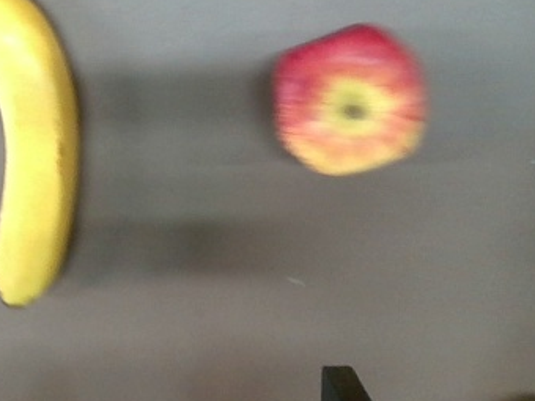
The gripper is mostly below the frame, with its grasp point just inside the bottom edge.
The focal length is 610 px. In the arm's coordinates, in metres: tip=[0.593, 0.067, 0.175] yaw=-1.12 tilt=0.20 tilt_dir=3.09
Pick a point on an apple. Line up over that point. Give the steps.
Apple: at (351, 99)
Where the gripper would land: (197, 179)
Gap right in the image ≈ 0.071 m
Gap up in the image ≈ 0.055 m
Image right, in the arm's axes = (cos(yaw), sin(yaw)) = (cos(-1.12), sin(-1.12)) = (0.436, -0.900)
Image up, in the arm's axes = (-sin(yaw), cos(yaw)) = (0.900, 0.436)
Move = gap right · image right + gap up · image up = 0.071 · (0.436, -0.900) + 0.055 · (0.900, 0.436) = (0.080, -0.040) m
Goal = tip + move = (0.593, 0.067) + (0.080, -0.040) = (0.673, 0.027) m
Length of the move = √(0.080² + (-0.040)²) = 0.089 m
Lined up to begin with (within 0.02 m)? 0.089 ≥ 0.02, so no
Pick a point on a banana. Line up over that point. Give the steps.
Banana: at (30, 131)
Where the gripper would land: (197, 179)
Gap right in the image ≈ -0.081 m
Gap up in the image ≈ 0.035 m
Image right, in the arm's axes = (cos(yaw), sin(yaw)) = (cos(-1.12), sin(-1.12)) = (0.436, -0.900)
Image up, in the arm's axes = (-sin(yaw), cos(yaw)) = (0.900, 0.436)
Move = gap right · image right + gap up · image up = -0.081 · (0.436, -0.900) + 0.035 · (0.900, 0.436) = (-0.004, 0.088) m
Goal = tip + move = (0.593, 0.067) + (-0.004, 0.088) = (0.589, 0.155) m
Length of the move = √((-0.004)² + 0.088²) = 0.088 m
Lined up to begin with (within 0.02 m)? 0.088 ≥ 0.02, so no
